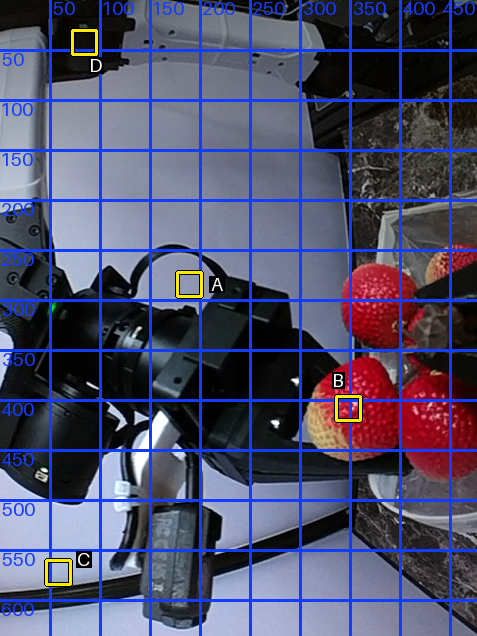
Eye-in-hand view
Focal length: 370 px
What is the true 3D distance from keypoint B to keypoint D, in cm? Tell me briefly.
Straight-line distance, keypoint B to keypoint D: 33.9 cm.
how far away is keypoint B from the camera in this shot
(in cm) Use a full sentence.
Looking through the camera, keypoint B is about 11.2 cm away.
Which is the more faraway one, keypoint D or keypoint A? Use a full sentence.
Of keypoint D and keypoint A, the more remote from the camera is keypoint A.
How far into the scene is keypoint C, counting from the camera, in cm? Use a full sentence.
Keypoint C appears at a camera distance of 50.3 cm.
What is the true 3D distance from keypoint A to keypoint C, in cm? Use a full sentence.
Keypoint A and keypoint C sit about 56.8 cm from each other.
